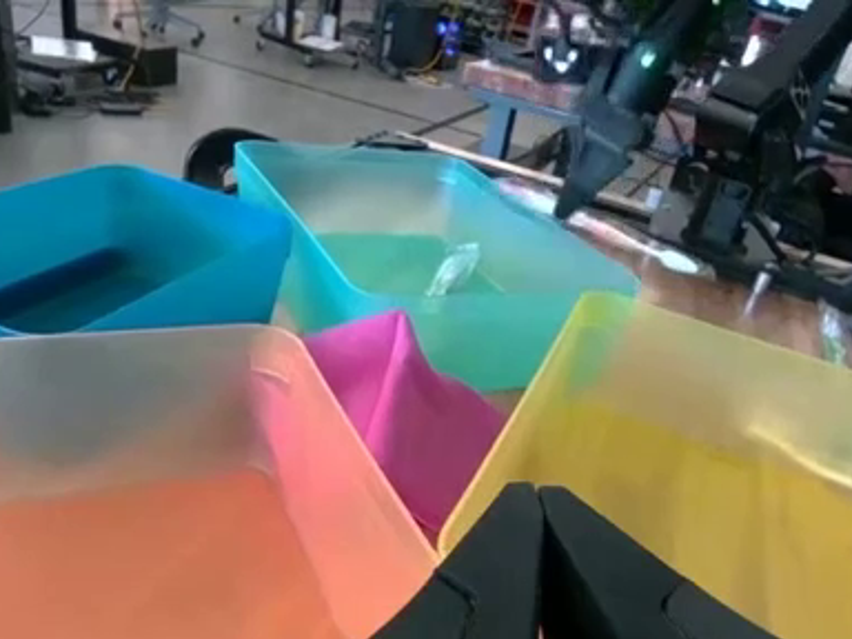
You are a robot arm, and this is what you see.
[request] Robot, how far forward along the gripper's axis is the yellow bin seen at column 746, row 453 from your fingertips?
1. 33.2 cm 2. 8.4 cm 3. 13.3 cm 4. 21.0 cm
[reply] 1. 33.2 cm
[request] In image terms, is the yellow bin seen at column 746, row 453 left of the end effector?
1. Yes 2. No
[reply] 2. No
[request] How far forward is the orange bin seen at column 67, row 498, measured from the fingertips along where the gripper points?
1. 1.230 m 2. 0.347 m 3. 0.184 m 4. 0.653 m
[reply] 3. 0.184 m
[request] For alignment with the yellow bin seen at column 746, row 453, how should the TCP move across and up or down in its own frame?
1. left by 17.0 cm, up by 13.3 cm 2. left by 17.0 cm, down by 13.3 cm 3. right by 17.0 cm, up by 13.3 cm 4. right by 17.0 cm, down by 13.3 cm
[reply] 4. right by 17.0 cm, down by 13.3 cm
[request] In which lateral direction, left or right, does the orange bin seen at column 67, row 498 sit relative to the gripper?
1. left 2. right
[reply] 1. left
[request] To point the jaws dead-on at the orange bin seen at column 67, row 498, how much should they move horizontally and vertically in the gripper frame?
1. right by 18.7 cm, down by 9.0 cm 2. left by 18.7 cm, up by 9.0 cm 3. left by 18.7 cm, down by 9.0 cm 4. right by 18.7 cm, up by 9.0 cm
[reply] 3. left by 18.7 cm, down by 9.0 cm
